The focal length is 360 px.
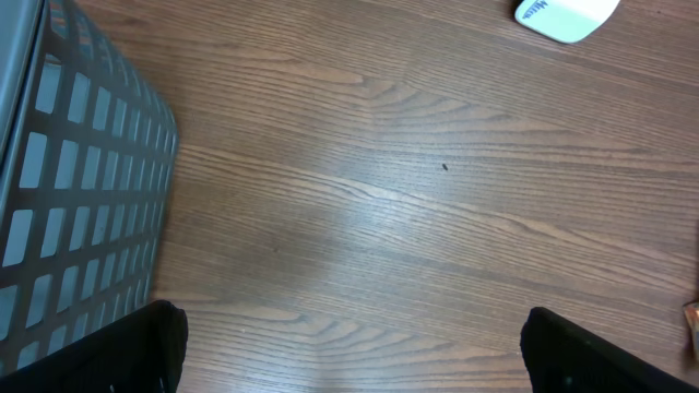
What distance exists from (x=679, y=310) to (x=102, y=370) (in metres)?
0.608

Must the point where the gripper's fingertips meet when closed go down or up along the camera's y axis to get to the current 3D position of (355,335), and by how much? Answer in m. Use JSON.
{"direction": "down", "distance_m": 0.124}

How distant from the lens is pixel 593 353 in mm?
70

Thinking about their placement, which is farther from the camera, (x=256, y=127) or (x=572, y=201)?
(x=572, y=201)

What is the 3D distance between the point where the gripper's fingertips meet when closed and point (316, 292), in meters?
0.318

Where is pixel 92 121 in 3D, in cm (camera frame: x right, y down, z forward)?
(-15.3, -4.5, 20.7)

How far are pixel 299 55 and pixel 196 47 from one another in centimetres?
11.5

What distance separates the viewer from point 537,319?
0.293 ft

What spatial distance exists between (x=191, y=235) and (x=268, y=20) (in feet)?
0.841

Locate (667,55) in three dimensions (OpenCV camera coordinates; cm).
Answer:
(40.3, -18.2, 44.8)

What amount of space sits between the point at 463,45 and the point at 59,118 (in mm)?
399

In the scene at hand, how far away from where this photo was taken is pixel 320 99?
1.328ft

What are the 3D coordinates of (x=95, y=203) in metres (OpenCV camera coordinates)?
(-0.166, 0.004, 0.227)

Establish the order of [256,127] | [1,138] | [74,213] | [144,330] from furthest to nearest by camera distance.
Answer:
1. [256,127]
2. [74,213]
3. [1,138]
4. [144,330]

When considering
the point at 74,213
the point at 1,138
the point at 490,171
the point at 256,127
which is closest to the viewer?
the point at 1,138

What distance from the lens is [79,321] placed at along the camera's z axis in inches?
9.10

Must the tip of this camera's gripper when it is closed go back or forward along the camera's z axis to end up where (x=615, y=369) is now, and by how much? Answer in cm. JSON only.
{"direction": "back", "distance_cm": 3.1}

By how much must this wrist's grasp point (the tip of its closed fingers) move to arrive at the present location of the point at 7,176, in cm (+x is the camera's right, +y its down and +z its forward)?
(-14.8, -4.3, 5.6)

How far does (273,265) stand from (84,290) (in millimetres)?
189

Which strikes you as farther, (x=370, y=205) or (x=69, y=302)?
(x=370, y=205)

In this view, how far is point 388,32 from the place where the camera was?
41.3 cm

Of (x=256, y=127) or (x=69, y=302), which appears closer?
(x=69, y=302)

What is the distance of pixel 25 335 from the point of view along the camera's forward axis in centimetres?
18.0

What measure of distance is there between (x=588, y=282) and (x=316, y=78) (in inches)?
16.20

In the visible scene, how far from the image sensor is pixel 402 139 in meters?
0.413

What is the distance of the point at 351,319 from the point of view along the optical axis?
0.406 meters

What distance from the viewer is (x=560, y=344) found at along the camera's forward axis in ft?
0.261
